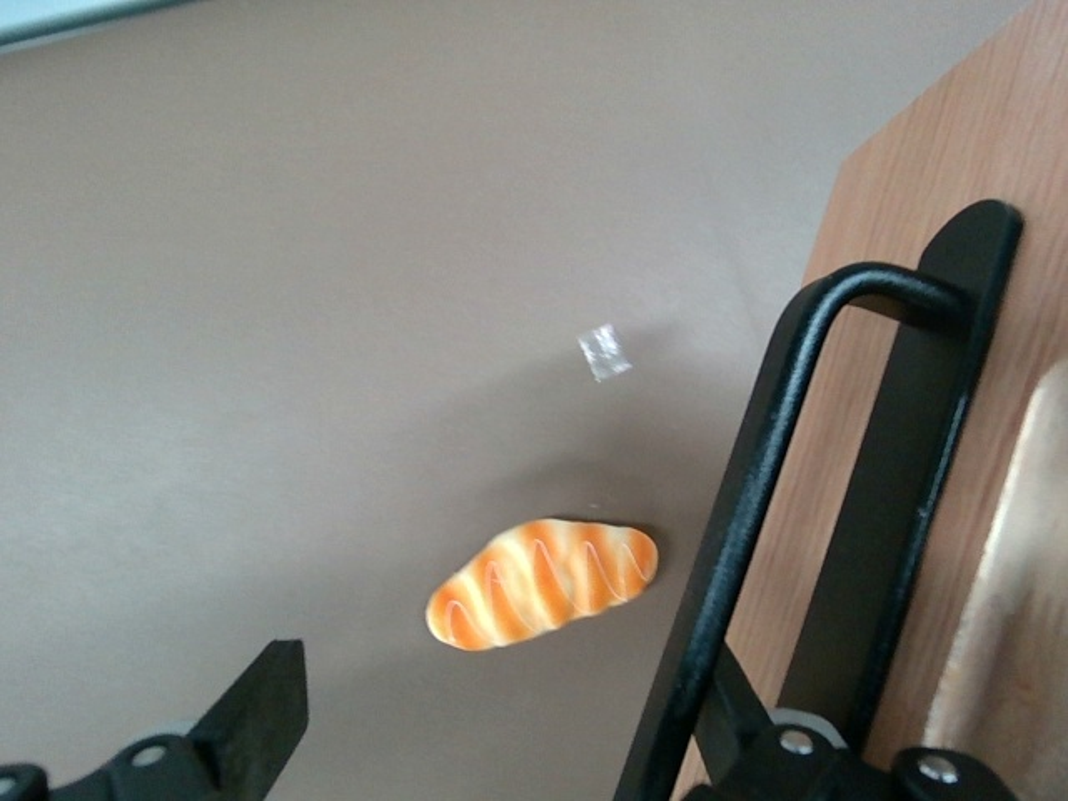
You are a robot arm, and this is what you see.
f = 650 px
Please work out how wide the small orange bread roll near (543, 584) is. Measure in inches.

~2.4 in.

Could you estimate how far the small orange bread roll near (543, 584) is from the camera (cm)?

~35.7 cm.

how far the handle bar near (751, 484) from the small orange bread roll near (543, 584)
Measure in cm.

~25.7 cm.

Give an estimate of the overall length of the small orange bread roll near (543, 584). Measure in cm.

~13.5 cm.

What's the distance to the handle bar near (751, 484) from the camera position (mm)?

~116 mm.

